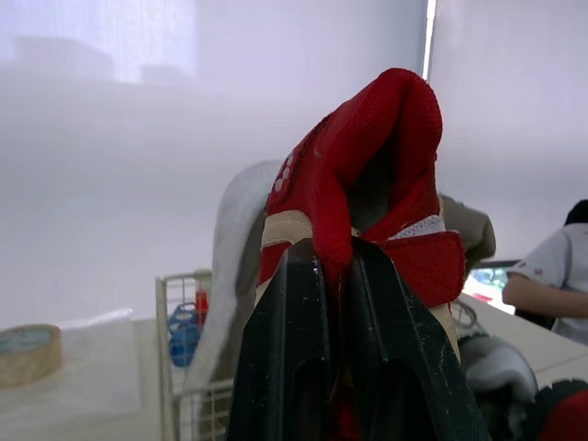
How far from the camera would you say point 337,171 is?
9.7 cm

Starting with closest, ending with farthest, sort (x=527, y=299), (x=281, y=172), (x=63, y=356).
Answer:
(x=281, y=172)
(x=63, y=356)
(x=527, y=299)

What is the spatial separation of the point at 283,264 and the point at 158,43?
2.920ft

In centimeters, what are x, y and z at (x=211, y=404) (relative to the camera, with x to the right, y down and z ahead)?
(-5.7, 12.9, 24.6)

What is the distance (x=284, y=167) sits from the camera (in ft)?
0.435

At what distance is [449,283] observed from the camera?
100 millimetres

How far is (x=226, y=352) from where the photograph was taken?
245mm

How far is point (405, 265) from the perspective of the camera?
0.320 ft

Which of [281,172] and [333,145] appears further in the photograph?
[281,172]

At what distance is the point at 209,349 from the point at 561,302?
1.006m

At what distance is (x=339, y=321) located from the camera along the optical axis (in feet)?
0.244

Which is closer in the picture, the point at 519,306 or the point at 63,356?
the point at 63,356

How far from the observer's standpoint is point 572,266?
3.327 ft

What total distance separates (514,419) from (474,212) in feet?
0.459

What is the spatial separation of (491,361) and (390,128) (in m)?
0.213

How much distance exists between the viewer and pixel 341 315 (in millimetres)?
75

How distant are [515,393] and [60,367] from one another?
1.839 ft

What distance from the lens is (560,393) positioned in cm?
20.8

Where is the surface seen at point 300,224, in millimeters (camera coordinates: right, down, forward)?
(2, 2, 108)

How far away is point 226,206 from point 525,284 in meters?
1.050

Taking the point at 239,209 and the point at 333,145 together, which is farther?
the point at 239,209

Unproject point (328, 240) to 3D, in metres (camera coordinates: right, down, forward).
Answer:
(0.007, 0.005, 0.080)

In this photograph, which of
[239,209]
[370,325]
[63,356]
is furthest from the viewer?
[63,356]
